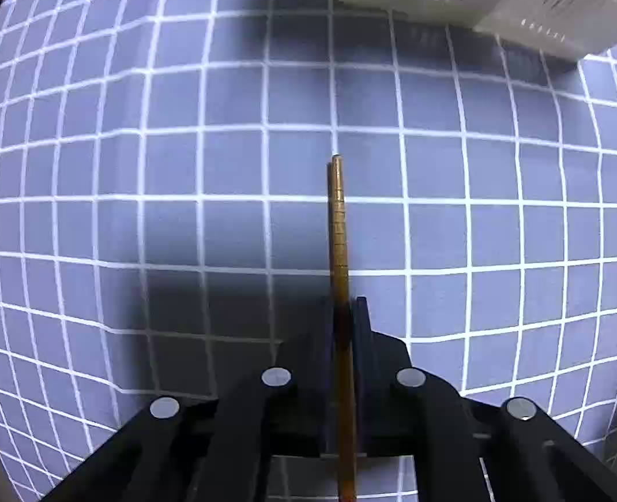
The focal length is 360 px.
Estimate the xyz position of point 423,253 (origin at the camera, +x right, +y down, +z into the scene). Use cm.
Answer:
(4.4, 0.1, 13.2)

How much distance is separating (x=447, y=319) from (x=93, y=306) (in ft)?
0.49

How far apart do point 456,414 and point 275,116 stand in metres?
0.12

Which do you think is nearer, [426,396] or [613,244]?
[426,396]

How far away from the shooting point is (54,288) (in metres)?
0.14

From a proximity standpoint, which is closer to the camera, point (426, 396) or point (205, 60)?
point (426, 396)

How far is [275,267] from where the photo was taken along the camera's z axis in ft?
0.44

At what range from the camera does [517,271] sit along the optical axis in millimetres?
132

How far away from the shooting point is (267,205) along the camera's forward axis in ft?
0.43

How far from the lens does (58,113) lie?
13.1 cm

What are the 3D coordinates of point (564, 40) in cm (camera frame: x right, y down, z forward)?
(11.4, -9.3, 10.7)

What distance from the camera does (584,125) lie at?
0.13 m

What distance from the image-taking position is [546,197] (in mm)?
129

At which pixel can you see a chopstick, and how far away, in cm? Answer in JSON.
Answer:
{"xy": [341, 248], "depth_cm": 12.5}

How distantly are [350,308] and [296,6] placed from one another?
0.13 metres

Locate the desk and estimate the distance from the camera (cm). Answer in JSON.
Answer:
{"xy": [517, 219], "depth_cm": 13.0}

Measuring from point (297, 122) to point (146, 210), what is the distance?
0.229ft

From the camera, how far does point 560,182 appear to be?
0.13 metres
